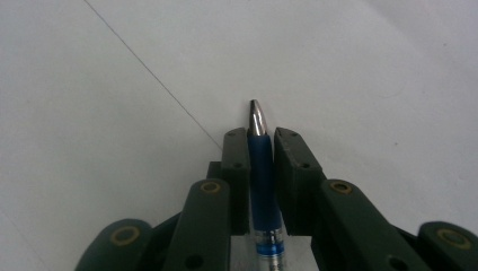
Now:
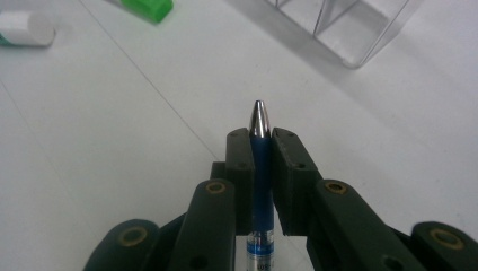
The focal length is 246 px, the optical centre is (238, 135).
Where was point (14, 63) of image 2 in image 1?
out of view
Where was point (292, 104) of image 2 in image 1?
[298, 25]
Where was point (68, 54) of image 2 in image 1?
out of view
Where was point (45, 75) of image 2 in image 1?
out of view
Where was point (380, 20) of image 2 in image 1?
out of view
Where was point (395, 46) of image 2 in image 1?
out of view
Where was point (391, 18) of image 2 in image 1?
out of view
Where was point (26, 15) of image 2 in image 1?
out of view
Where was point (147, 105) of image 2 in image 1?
[75, 28]
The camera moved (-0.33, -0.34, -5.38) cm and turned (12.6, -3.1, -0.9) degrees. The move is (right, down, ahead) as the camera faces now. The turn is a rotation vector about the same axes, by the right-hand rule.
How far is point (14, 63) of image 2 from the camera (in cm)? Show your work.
Match in image 1: out of view, so can't triangulate
Depth by eye ~ 20.6 cm
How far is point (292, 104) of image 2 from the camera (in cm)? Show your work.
Match in image 1: (298, 25)
Lens distortion: small
With the camera's turn undone = (298, 25) rotated by (-12.6, 3.1, 0.9) degrees = (309, 85)
Shift in y = 85 - 104 = -19 px
Pixels from centre = 85 - 135 = -50 px
Depth = (focal length * move down - pixels from centre * move ahead) / shift = (246 * (-0.34) - (-50) * (-5.38)) / (-19) = (-83.64 - 269) / (-19) = -352.64 / (-19) = 18.6 cm
